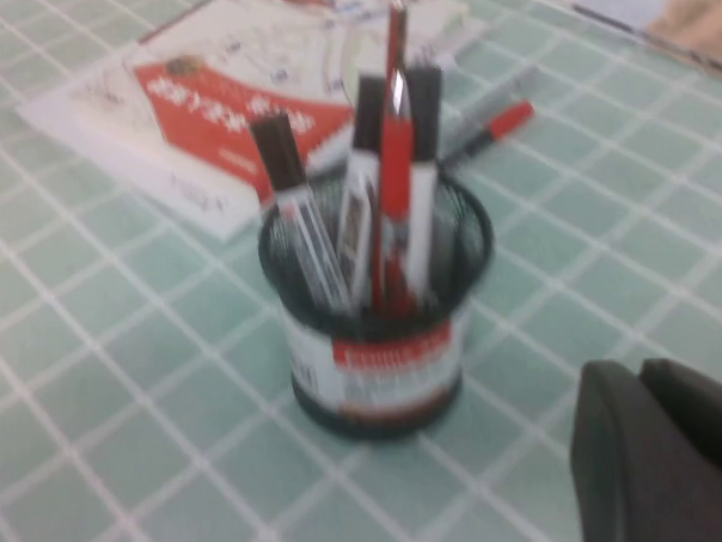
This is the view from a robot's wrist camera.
### Do you have the pen holder in sight?
yes

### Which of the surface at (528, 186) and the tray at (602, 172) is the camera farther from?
not in frame

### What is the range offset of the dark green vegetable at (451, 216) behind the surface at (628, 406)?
no dark green vegetable in view

### What's farther from the viewpoint: the surface at (227, 16) or the surface at (463, 285)?
the surface at (227, 16)

